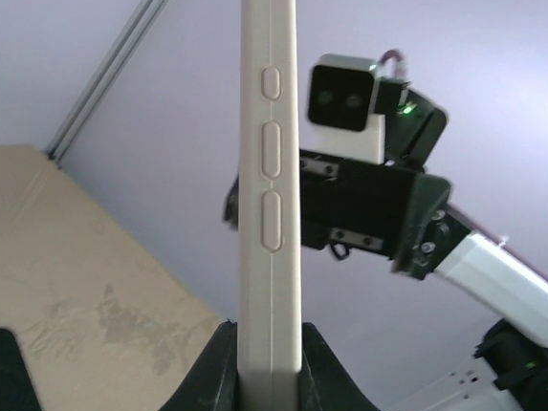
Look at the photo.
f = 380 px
Of pixel [395, 82] and pixel [408, 287], which has the smaller depth?
Answer:
Weighing pixel [395, 82] against pixel [408, 287] for camera distance, the nearer is pixel [395, 82].
Where along the depth axis is pixel [340, 157], counting from the camera?
Answer:
The camera sees pixel [340, 157] at a depth of 25.2 centimetres.
Estimate the distance between the camera and pixel [19, 345].
Answer:
The camera is separated from pixel [19, 345] by 42.6 centimetres.
Find the depth of pixel [330, 5].
Answer:
The camera depth at pixel [330, 5] is 68.7 centimetres.
Please give distance of pixel [395, 82] from pixel [453, 66].
Answer:
Straight-line distance, pixel [395, 82] to pixel [453, 66]: 53.0 centimetres.
